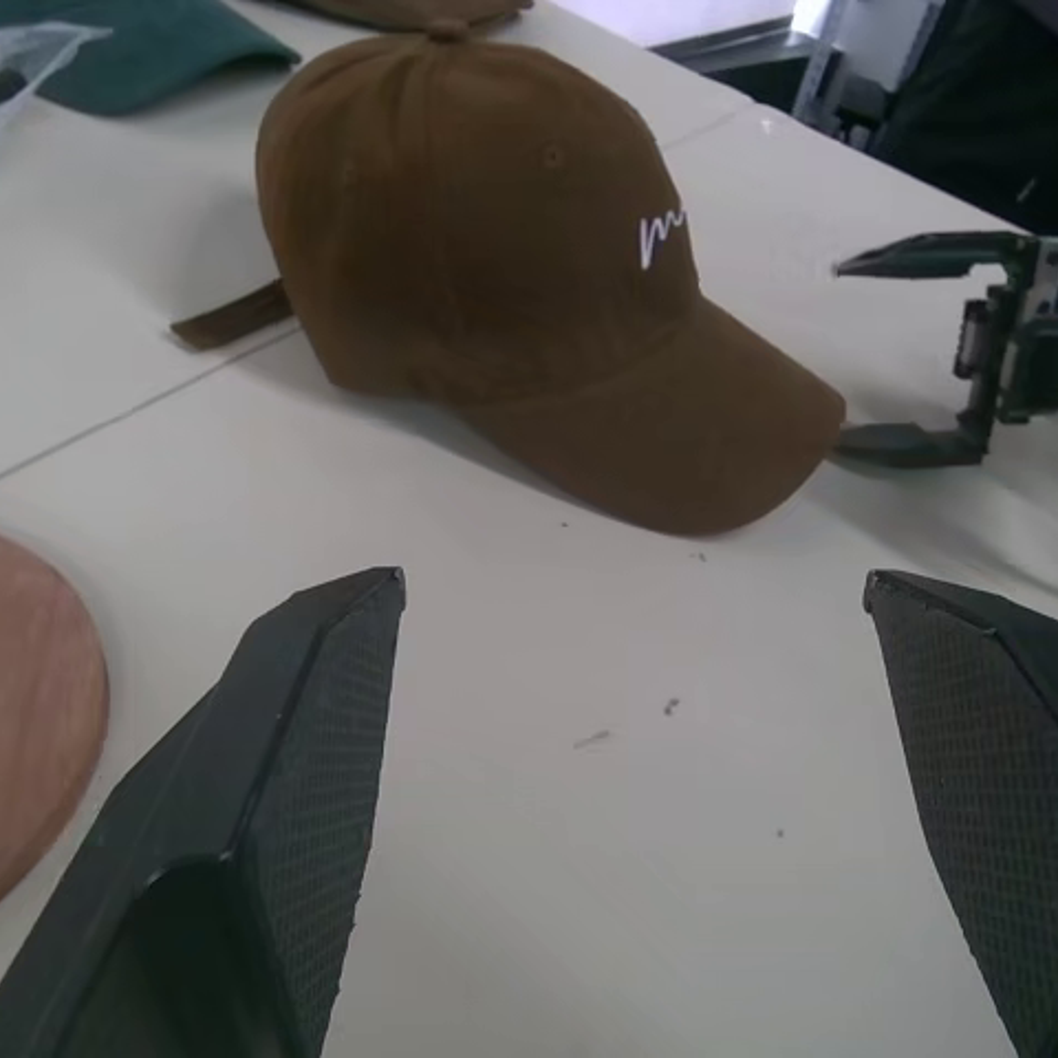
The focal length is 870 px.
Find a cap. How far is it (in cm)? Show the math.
Pixel: (514, 267)
Edges: (258, 132), (844, 409)
Span in the image = √((844 - 258)² + (409 - 132)²) = 648 px
True span ≈ 25.4 cm
Distance = focal length × true span / span in the image = 870 × 25.4 / 648 = 34.1 cm
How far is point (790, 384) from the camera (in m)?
0.353
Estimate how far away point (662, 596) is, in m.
0.314
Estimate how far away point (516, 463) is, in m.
0.343
